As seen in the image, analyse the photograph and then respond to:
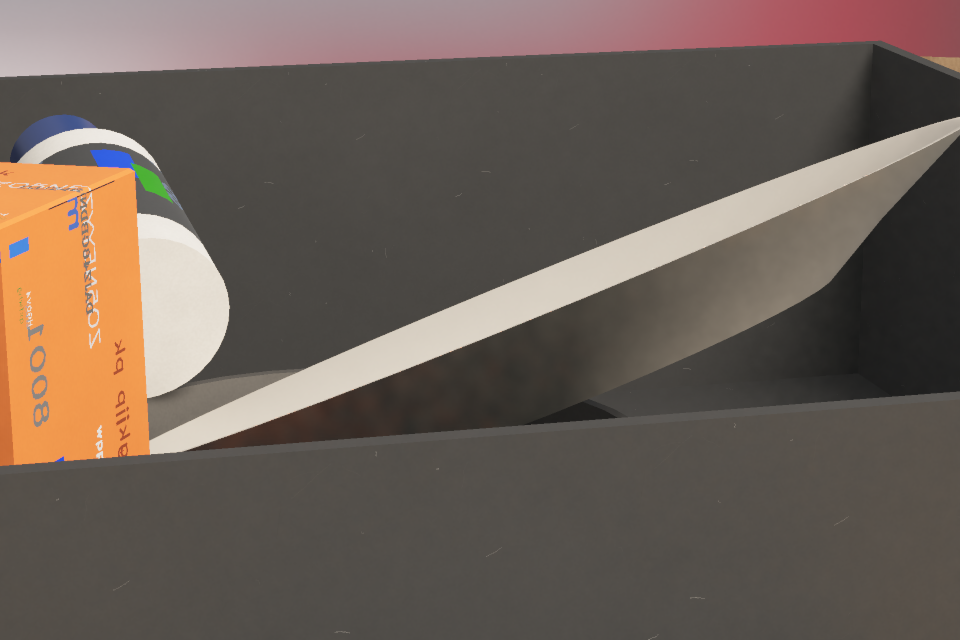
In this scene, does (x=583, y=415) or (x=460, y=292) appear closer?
(x=583, y=415)

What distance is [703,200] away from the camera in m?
1.002

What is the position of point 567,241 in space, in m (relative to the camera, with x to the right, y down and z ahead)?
(0.029, -0.026, 0.992)

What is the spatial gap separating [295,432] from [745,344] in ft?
1.275

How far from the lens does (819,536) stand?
59.6 cm

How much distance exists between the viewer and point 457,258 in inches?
38.67

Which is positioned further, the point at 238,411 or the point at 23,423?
the point at 238,411

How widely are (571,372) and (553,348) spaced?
0.017 meters

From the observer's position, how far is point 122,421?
0.635 m

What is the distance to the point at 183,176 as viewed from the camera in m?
0.948

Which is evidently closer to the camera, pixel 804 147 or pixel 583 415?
pixel 583 415

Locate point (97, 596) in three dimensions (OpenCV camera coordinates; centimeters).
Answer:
(-7.2, 5.2, 55.5)

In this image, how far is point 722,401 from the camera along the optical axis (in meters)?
1.001

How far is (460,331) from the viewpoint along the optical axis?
0.841 metres

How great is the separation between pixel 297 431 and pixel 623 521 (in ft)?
0.332

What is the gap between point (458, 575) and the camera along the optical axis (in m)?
0.575

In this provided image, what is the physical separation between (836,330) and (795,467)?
44.4 centimetres
